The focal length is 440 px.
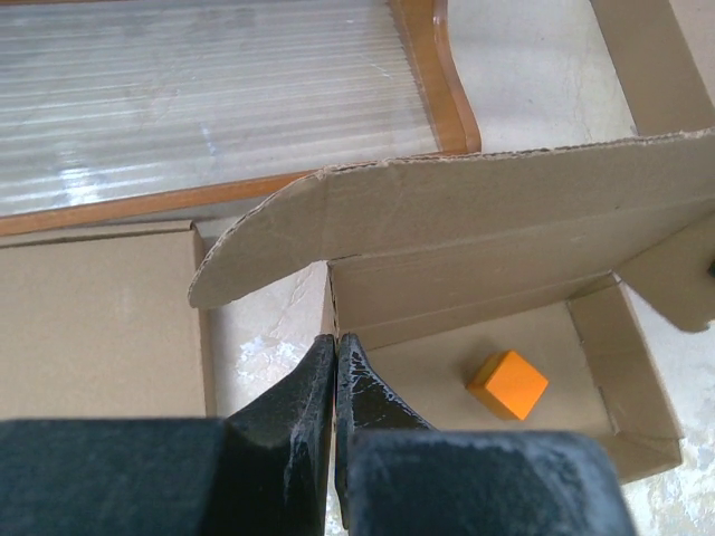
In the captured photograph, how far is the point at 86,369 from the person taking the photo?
21.0cm

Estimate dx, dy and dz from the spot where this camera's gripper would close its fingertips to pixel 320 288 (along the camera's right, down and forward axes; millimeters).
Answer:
(-19, -14, 126)

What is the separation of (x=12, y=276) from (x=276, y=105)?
0.623 feet

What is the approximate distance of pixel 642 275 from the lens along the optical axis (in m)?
0.225

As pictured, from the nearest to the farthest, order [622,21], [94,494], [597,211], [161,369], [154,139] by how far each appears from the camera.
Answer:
1. [94,494]
2. [597,211]
3. [161,369]
4. [154,139]
5. [622,21]

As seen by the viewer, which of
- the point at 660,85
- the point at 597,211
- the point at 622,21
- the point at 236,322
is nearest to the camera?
the point at 597,211

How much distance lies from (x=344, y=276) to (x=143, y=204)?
0.157 metres

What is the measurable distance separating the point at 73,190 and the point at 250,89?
13.4 centimetres

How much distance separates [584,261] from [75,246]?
261 mm

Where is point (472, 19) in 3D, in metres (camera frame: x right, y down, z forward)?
(0.092, -0.214, 0.365)

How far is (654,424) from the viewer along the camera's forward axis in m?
0.247

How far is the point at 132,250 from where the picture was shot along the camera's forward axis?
231 millimetres

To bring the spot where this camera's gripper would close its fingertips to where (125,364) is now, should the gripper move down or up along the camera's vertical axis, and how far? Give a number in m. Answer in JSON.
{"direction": "down", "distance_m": 0.021}

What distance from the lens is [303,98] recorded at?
31.3 centimetres

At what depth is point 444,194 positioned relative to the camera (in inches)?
4.43

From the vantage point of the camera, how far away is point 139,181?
10.83 inches

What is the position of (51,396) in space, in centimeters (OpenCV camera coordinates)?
(-14.8, 5.9, 20.4)

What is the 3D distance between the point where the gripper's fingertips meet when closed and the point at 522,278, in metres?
0.108

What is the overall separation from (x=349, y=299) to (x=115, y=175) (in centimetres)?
19.8

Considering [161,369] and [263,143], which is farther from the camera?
[263,143]

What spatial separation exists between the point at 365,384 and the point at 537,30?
1.287 ft

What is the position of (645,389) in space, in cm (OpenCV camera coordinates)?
(16.3, 6.8, 24.8)

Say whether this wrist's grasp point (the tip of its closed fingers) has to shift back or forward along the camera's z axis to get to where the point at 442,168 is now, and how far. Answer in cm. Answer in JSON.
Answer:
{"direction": "back", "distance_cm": 4.8}

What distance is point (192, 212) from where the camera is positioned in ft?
0.901

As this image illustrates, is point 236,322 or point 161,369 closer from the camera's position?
point 161,369

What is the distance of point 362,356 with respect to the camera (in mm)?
120
